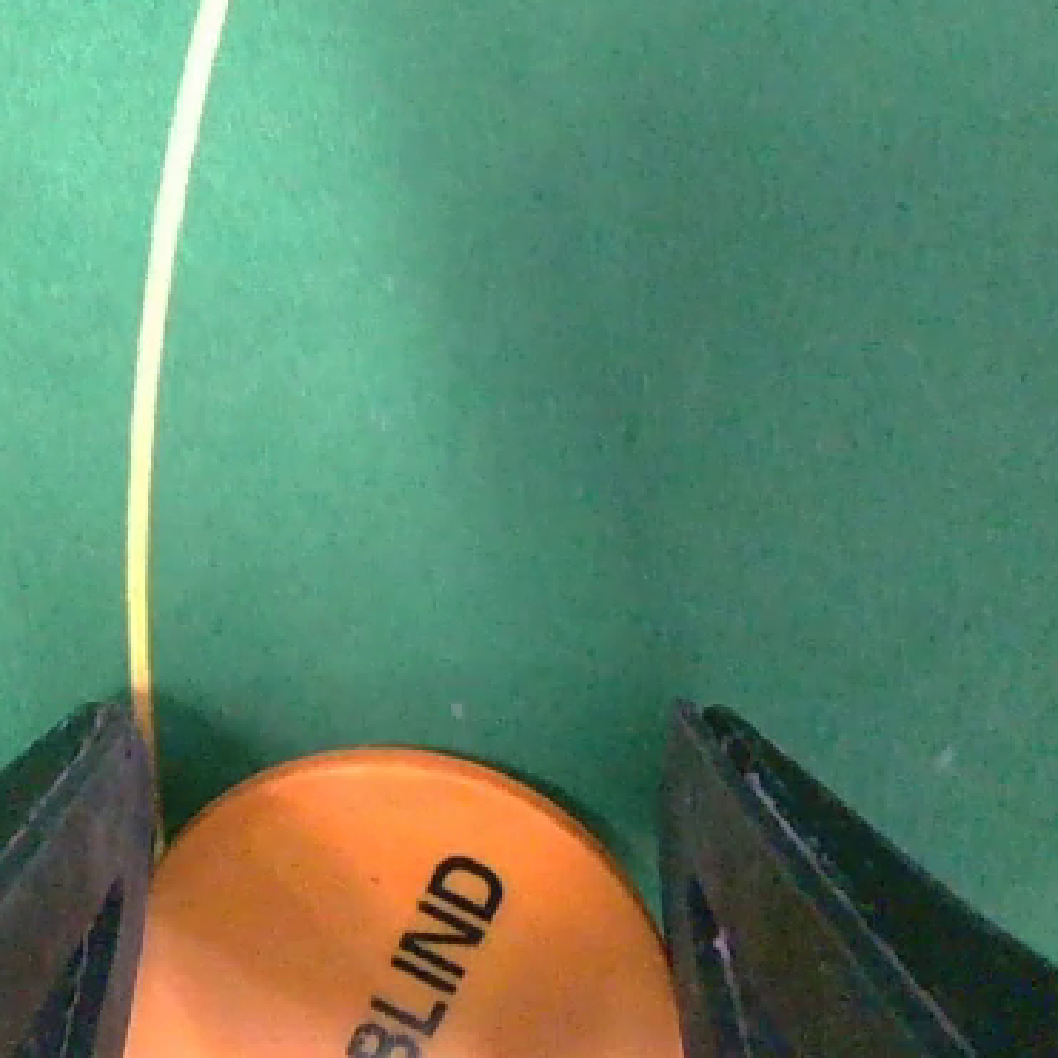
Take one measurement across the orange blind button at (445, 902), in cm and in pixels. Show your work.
Physical span ≈ 4.0 cm
Endpoints: (152, 902), (640, 902)
Span in pixels = 640 - 152 = 488 px
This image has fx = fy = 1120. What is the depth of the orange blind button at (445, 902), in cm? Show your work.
Depth = focal length * physical span / span in pixels = 1120 * 4.0 / 488 = 9.2 cm
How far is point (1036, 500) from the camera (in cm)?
9.7
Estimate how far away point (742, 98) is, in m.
0.091
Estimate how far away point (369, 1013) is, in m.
0.092
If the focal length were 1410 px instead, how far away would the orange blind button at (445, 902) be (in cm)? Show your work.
Depth = focal length * physical span / span in pixels = 1410 * 4.0 / 488 = 11.6 cm
